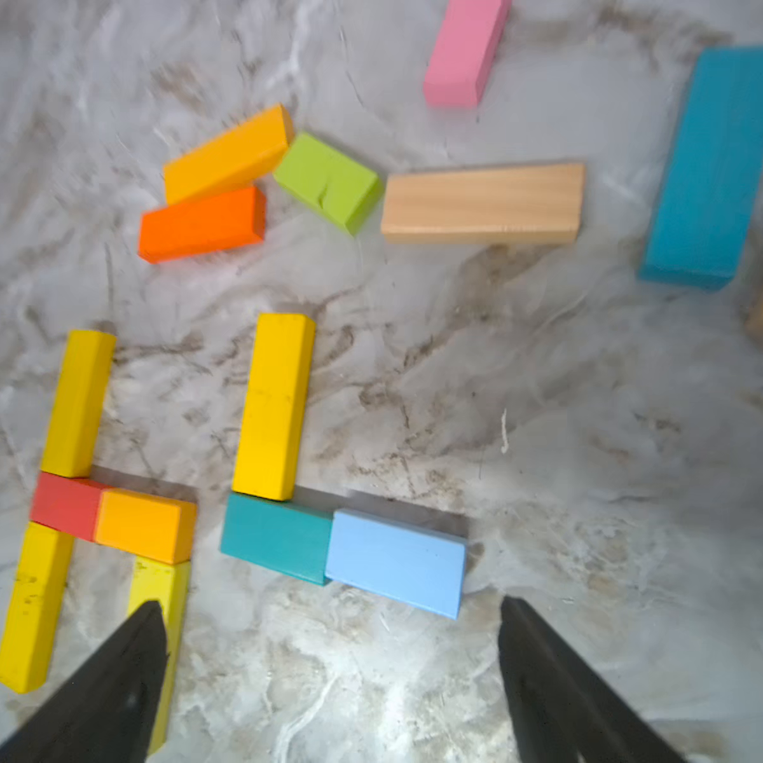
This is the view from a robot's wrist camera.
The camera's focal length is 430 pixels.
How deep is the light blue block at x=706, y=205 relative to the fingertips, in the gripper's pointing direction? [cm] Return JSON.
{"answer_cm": 12}
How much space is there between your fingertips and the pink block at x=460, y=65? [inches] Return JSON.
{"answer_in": 10}
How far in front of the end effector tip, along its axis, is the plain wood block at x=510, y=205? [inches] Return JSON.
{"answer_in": 6}
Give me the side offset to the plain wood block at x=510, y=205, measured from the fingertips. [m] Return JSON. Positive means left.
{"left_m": -0.08}
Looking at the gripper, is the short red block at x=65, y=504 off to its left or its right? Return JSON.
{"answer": "left"}
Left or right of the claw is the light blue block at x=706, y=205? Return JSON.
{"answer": "right"}
